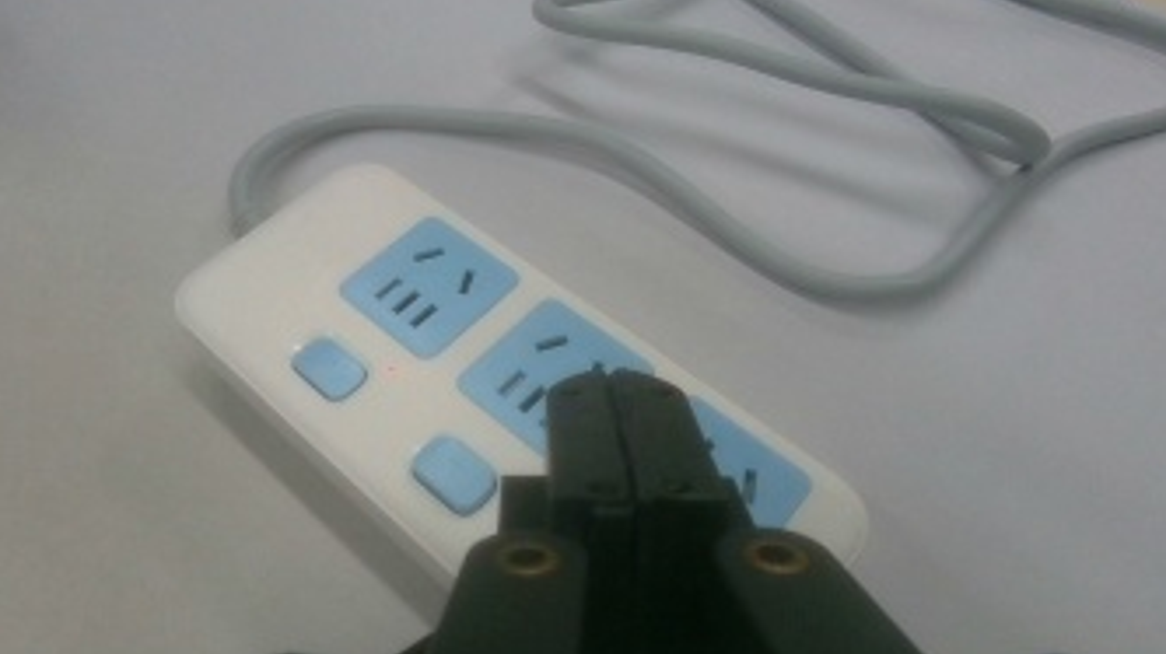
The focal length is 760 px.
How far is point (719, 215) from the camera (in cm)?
23.5
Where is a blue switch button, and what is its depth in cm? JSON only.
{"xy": [453, 473], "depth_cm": 16.3}
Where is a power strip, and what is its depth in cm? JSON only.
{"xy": [386, 330], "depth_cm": 18.4}
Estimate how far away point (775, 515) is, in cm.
15.9
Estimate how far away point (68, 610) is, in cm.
18.0
